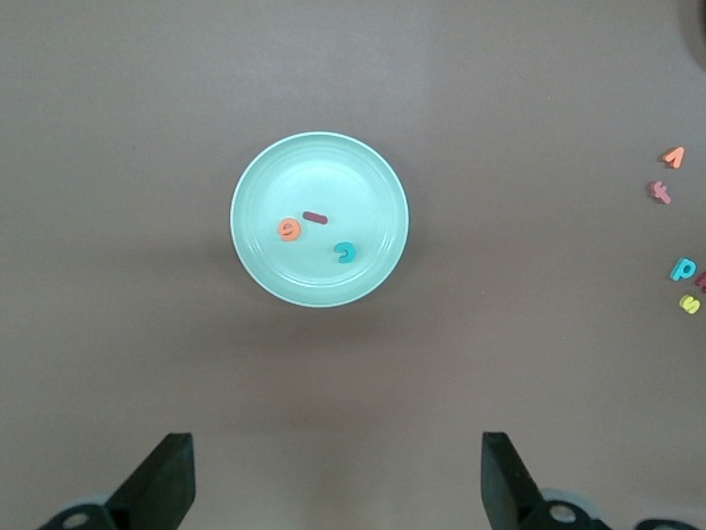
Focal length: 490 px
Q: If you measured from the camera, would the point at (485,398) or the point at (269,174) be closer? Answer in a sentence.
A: The nearer one is the point at (269,174).
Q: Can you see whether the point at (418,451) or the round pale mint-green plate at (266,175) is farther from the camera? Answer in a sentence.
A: It's the point at (418,451).
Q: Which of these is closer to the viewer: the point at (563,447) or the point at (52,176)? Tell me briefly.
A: Looks like the point at (52,176).
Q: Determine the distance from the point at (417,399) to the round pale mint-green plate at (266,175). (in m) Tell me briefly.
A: Roughly 0.343 metres in a straight line.
